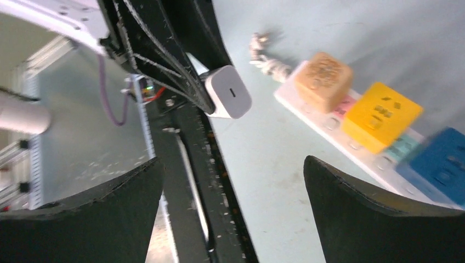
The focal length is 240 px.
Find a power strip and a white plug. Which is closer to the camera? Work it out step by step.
Power strip: at (376, 164), depth ≈ 31.1 cm
White plug: at (228, 92), depth ≈ 19.0 cm
Comparison: 19.0 < 31.1
Closer: white plug
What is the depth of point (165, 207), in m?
0.44
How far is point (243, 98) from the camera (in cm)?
19.9
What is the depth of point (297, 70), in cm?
38.3
